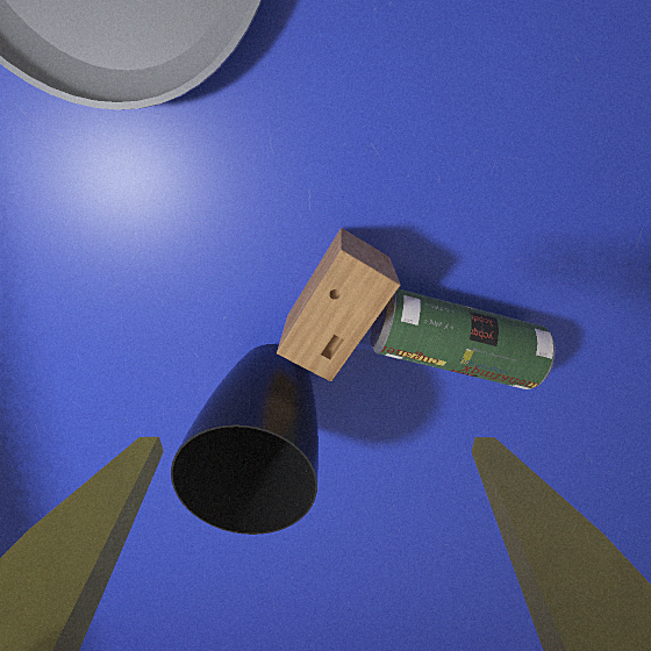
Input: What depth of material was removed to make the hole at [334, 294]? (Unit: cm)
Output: 0.5 cm
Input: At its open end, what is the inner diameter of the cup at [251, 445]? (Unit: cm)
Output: 9.1 cm
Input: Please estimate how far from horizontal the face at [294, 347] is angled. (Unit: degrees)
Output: 0°
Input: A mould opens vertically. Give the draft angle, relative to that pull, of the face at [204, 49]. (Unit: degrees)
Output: 62°
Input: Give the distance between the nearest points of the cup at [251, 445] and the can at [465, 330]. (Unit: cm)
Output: 5.9 cm
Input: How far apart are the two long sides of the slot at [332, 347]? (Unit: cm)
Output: 0.8 cm
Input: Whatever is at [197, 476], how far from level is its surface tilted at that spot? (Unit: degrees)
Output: 88°
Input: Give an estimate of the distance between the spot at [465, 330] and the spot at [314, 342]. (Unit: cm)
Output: 11.2 cm
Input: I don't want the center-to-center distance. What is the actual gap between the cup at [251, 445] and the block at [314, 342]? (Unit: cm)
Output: 1.6 cm
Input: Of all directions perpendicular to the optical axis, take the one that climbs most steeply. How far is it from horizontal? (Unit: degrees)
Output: 25°
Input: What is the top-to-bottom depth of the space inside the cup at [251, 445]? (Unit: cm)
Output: 12.7 cm
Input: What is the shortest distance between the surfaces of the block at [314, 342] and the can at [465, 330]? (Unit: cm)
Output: 0.9 cm
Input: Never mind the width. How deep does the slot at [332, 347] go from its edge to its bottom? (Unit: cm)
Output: 0.8 cm
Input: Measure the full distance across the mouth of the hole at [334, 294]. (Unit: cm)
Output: 0.7 cm
